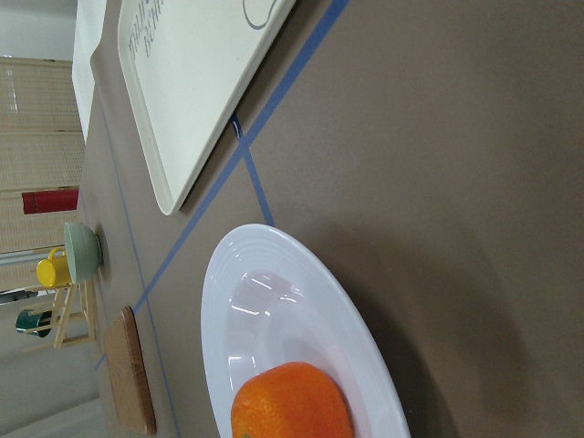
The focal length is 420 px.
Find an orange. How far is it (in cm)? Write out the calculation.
Pixel: (293, 401)
Endpoints: (234, 400), (344, 400)
Size in pixels = 344 - 234 = 110 px
Physical size ≈ 6.2 cm
Depth = focal length * physical size / size in pixels = 420 * 6.2 / 110 = 23.7 cm
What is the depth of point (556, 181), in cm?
14.2
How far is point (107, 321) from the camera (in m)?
0.968
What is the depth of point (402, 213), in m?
0.200
